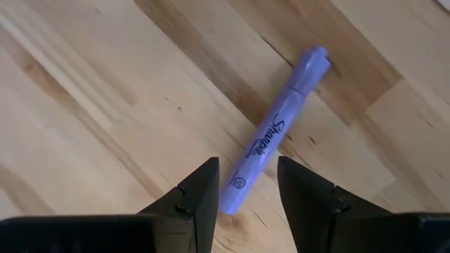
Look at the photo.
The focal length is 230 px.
(1) Relative to my gripper, is the purple marker on the left or the right? Tell me briefly.
Solution: Hmm, right.
